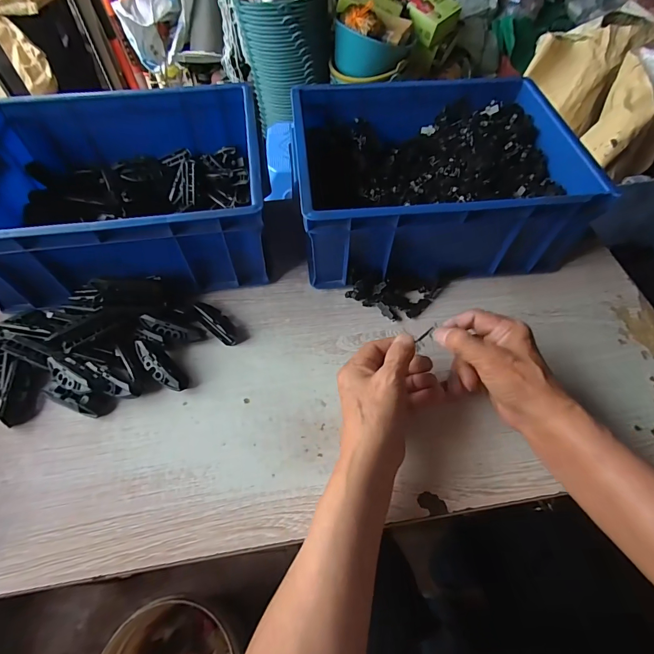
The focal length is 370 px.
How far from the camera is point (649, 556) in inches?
10.80

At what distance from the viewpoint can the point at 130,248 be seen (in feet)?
1.314

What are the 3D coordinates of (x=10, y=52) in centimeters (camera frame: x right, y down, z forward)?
(-114.4, -99.0, 135.0)

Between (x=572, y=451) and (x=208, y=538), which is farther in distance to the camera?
(x=208, y=538)

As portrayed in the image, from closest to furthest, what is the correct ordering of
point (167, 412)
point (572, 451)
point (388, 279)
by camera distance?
1. point (572, 451)
2. point (167, 412)
3. point (388, 279)

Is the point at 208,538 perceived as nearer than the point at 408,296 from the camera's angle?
Yes

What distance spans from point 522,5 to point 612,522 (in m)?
2.364

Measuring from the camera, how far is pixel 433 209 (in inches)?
15.02

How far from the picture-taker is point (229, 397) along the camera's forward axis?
40.6cm

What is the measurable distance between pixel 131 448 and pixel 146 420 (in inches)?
1.17

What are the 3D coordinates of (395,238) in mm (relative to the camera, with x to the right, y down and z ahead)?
(75, -97, 412)

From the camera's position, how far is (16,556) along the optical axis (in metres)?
0.319

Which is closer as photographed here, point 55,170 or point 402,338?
point 402,338

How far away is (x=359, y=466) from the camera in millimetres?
293

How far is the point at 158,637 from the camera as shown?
828 mm

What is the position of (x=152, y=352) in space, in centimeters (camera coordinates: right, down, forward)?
(-18.5, 2.7, 39.7)

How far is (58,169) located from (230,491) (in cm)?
53.0

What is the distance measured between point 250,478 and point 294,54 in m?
1.396

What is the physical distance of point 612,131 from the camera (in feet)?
3.497

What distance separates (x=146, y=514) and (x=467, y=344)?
13.16 inches

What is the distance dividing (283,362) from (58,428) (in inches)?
9.36

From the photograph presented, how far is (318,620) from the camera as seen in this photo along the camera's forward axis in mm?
262

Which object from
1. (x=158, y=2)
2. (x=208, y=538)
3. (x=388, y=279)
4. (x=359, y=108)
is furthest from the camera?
(x=158, y=2)
